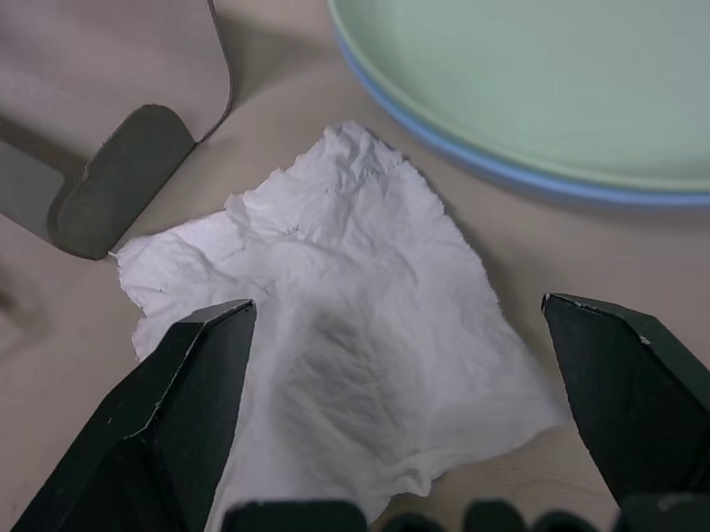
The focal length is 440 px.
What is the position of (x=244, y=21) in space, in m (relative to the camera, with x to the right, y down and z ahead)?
(-0.045, -0.105, 0.184)

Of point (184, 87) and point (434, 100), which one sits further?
point (184, 87)

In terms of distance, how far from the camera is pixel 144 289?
0.136m

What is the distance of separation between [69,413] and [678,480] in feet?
0.468

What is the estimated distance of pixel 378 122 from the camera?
0.152 metres

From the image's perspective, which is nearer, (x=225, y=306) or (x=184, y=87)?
(x=225, y=306)

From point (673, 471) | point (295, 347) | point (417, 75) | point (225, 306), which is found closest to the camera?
point (673, 471)

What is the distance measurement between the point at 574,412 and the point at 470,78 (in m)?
0.108

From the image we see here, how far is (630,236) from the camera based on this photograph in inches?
4.76

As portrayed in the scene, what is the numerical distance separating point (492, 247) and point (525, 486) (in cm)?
6.2

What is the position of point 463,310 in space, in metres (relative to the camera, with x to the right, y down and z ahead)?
(0.031, 0.011, 0.118)

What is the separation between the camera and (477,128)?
0.135m

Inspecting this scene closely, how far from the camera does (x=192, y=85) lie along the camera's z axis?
0.170 meters

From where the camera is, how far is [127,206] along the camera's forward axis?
14.5 cm

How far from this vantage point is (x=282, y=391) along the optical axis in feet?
0.382

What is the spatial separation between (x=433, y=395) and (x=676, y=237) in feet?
0.264

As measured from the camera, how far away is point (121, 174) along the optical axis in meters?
0.139

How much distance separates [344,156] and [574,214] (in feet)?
0.240

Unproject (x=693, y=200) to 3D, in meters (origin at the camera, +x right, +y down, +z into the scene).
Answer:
(0.087, -0.017, 0.109)

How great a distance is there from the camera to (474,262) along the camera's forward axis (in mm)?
120

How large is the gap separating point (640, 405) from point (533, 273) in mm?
56

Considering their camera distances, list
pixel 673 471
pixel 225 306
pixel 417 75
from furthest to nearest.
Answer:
pixel 417 75 → pixel 225 306 → pixel 673 471

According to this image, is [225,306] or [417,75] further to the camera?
[417,75]
